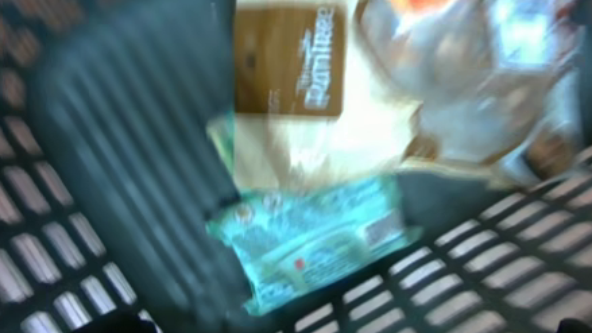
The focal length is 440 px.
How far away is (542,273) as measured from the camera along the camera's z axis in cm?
19.8

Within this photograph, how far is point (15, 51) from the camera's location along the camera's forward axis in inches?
10.50

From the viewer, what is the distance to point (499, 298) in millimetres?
199

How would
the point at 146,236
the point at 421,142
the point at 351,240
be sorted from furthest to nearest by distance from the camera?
1. the point at 146,236
2. the point at 351,240
3. the point at 421,142

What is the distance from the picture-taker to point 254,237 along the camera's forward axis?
0.27 m

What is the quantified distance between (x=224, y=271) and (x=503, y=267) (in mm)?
181

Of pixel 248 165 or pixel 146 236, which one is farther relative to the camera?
pixel 146 236

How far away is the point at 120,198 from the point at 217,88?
9.6 centimetres

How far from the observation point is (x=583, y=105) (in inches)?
11.33

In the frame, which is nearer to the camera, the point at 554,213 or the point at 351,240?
the point at 554,213

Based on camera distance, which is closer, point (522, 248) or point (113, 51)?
point (522, 248)

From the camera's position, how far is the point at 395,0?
0.27m

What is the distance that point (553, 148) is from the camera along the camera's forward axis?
0.27 meters

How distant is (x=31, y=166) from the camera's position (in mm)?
265

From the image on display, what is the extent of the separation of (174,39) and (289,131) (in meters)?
0.10

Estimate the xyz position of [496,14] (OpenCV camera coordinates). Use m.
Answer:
(0.125, -0.095, 0.263)

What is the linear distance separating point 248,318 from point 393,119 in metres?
0.17

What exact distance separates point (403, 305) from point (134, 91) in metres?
0.22

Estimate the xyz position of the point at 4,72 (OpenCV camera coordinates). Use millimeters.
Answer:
(-160, -52, 265)

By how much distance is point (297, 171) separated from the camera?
262 millimetres

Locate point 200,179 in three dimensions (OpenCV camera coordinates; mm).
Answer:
(-63, 9, 302)

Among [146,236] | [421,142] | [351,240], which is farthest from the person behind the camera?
[146,236]

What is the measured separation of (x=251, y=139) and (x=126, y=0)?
0.12 meters
